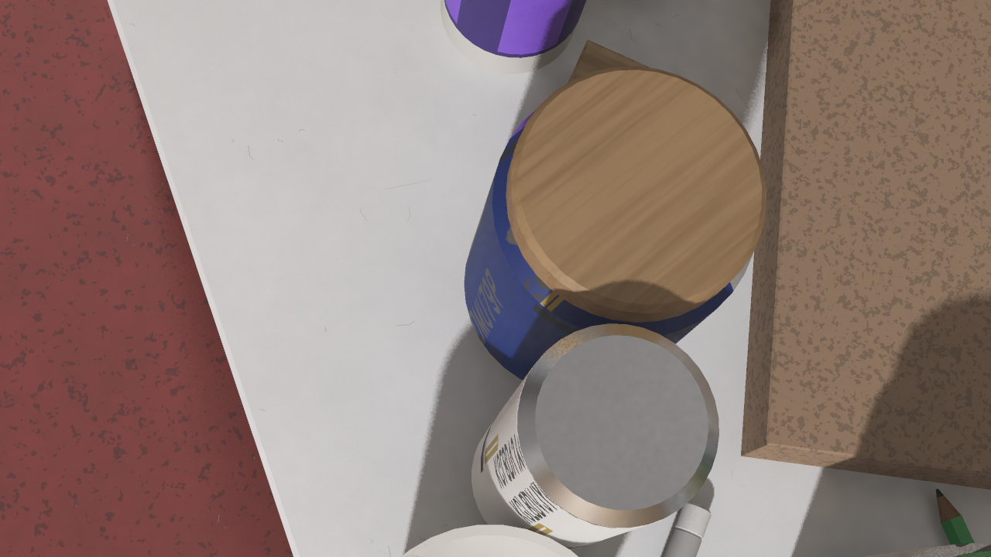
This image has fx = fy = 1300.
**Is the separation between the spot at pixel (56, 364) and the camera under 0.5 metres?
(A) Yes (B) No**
(B)

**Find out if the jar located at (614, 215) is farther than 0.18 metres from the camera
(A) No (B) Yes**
(B)

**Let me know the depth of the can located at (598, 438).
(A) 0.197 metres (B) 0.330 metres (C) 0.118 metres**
(B)

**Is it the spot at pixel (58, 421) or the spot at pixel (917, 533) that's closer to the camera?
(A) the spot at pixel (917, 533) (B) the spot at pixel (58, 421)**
(A)

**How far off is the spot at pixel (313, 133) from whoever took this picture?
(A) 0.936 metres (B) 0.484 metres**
(B)

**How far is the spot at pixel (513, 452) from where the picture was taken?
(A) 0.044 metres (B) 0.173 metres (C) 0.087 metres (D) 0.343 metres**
(D)

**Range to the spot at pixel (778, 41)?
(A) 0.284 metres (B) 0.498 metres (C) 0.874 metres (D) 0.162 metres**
(B)

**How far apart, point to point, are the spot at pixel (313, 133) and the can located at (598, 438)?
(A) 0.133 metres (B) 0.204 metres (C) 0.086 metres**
(B)

